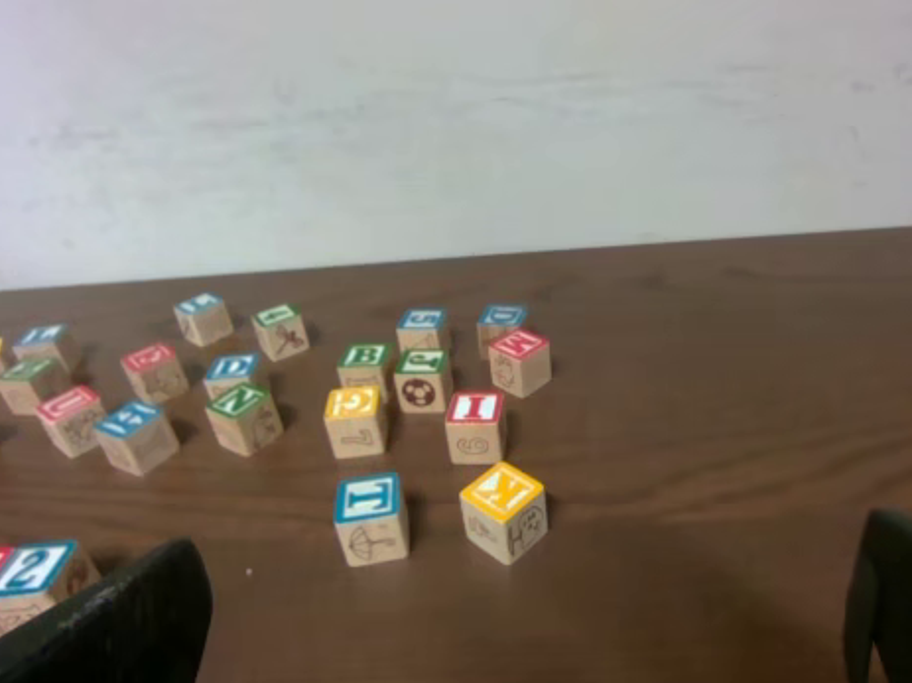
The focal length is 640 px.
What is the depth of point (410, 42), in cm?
52.8
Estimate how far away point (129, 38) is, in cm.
53.0
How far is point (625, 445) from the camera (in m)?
0.373
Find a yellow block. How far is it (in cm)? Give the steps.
Position in the image: (507, 489)
Endpoints: (481, 508), (524, 474)
Apparent size = √((524 - 481)² + (508 - 474)²) = 55 px
True size ≈ 2.8 cm
Depth = focal length · true size / apparent size = 640 · 2.8 / 55 = 32.6 cm
